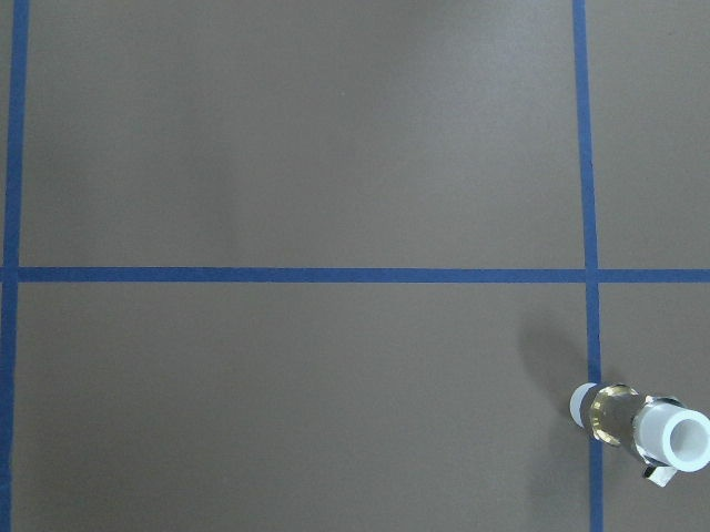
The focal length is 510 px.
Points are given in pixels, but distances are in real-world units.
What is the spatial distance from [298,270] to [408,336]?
0.292ft

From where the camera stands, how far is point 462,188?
36.9 cm

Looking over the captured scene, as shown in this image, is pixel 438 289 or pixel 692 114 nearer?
pixel 438 289

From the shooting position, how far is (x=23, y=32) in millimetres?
345

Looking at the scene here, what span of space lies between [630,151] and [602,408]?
0.624 ft

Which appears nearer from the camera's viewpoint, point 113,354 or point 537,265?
point 113,354

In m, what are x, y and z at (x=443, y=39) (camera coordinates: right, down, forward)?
(0.064, -0.165, 0.372)

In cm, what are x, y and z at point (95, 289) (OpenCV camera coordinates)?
(-17.2, 1.5, 34.1)

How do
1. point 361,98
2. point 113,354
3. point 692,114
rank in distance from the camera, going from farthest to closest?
point 692,114 → point 361,98 → point 113,354

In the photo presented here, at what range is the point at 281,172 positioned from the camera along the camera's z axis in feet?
1.17

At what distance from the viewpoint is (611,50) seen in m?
0.38

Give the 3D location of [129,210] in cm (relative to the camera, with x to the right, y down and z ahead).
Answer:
(-15.2, -3.9, 34.6)

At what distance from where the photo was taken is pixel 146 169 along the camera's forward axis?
34.8cm

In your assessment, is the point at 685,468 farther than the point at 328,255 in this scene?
No

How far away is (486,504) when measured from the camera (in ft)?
1.18

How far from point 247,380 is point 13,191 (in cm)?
19.9

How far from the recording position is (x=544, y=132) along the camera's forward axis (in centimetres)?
37.6

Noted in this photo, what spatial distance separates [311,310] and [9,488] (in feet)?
0.74

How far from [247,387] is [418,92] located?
0.783 feet

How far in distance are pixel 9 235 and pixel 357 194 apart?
0.762 feet

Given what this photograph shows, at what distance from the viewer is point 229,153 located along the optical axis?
0.35m

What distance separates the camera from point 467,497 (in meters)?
0.36

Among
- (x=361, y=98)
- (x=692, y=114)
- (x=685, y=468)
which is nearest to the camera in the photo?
(x=685, y=468)
